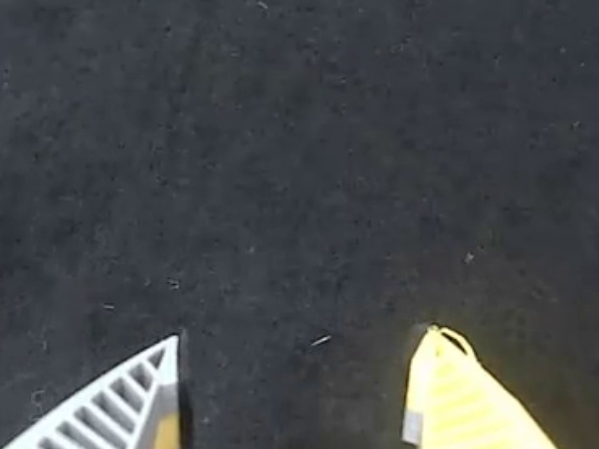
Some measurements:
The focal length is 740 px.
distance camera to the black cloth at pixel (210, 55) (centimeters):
17.8
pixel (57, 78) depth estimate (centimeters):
17.2
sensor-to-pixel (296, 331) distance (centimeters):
15.8
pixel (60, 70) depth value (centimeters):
17.2
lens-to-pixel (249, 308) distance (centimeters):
15.8
